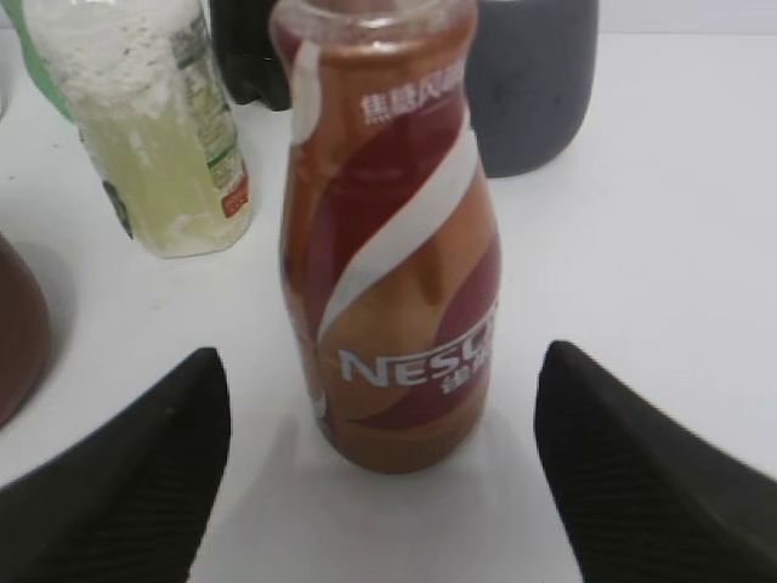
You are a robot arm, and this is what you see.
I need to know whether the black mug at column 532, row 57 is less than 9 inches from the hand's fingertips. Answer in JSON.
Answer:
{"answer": true}
